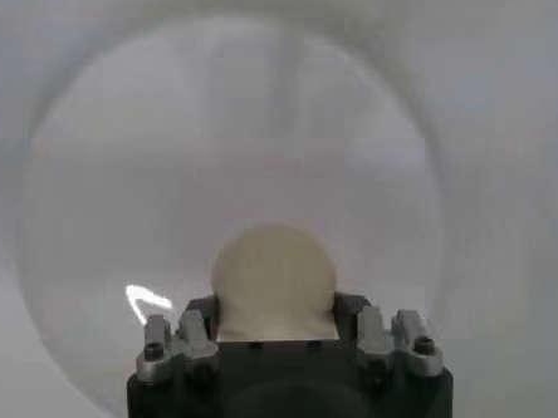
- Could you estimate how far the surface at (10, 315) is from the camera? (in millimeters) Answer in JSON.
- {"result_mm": 307}
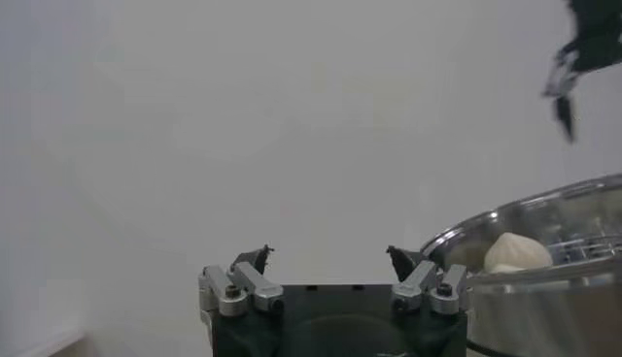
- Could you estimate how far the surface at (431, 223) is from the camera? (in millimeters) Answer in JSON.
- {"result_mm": 655}
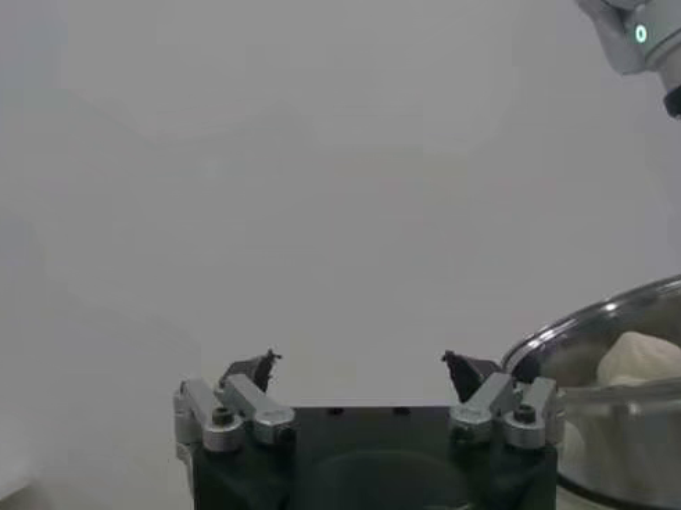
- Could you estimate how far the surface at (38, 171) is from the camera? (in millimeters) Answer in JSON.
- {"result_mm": 647}
